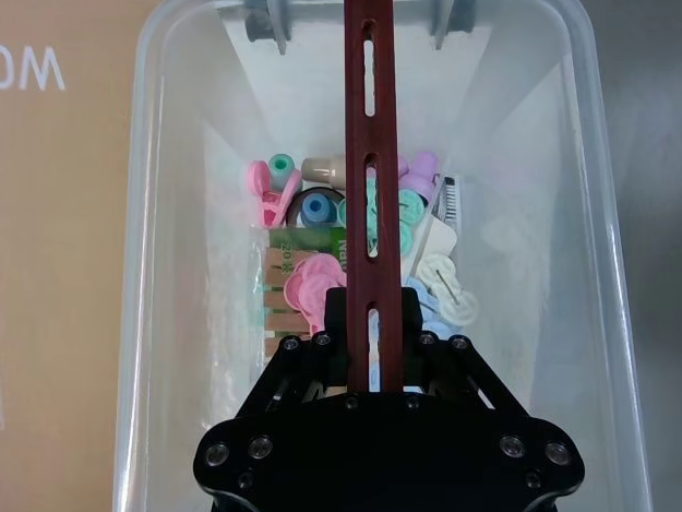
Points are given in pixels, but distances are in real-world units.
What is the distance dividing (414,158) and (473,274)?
4.20 inches

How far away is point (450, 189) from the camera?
1.170ft

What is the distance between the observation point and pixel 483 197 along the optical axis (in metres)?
0.342

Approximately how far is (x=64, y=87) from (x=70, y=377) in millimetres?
289

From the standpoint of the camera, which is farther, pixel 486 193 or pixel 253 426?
pixel 486 193

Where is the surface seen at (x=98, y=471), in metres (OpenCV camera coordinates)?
(-0.265, 0.235, 0.463)

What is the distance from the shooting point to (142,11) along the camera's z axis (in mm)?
380

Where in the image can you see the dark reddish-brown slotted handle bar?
(371,158)

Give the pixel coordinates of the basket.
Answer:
[180, 214]

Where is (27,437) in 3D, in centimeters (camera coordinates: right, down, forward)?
(-33.8, 19.6, 45.7)

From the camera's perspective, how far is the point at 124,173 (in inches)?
16.04

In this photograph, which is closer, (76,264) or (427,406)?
(427,406)

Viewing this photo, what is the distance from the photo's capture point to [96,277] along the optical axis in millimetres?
426

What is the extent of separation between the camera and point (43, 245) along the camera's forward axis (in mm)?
420

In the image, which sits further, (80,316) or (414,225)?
(80,316)

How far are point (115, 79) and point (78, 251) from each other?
17.0 centimetres

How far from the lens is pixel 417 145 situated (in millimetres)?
350

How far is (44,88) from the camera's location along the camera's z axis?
39.3 cm

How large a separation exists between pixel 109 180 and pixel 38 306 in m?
0.152
